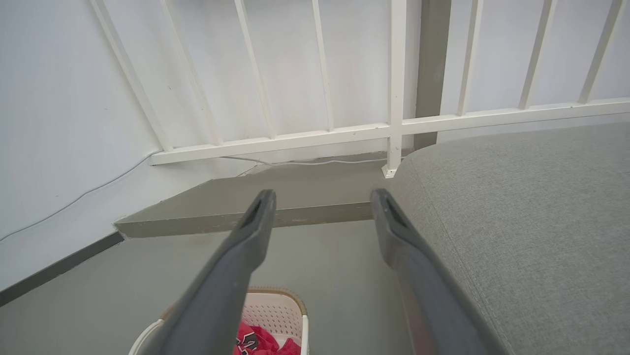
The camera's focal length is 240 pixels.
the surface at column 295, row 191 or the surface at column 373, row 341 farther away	the surface at column 295, row 191
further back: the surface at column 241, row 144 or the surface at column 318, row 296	the surface at column 241, row 144
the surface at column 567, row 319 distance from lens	172 mm
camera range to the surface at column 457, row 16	740 mm
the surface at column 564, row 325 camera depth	170 mm
